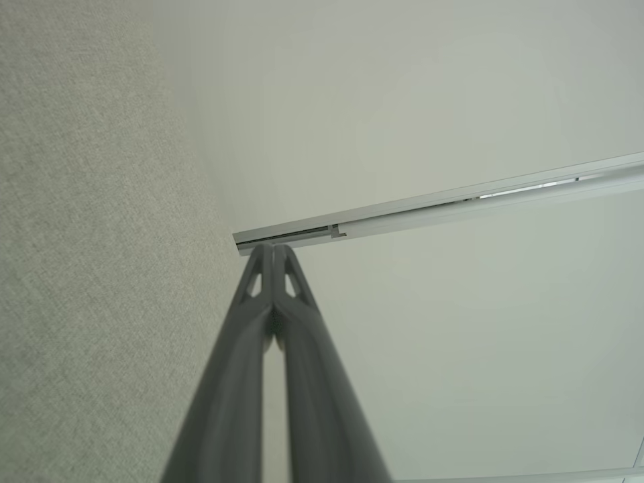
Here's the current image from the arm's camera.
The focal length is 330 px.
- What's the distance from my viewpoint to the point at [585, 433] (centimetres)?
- 99.6 cm
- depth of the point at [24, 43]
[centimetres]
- 15.7 cm
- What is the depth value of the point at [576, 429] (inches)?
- 39.1 in
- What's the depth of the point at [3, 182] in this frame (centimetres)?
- 13.4 cm
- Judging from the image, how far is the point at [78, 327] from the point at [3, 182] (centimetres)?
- 8.2 cm
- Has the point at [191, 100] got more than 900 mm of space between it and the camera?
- no
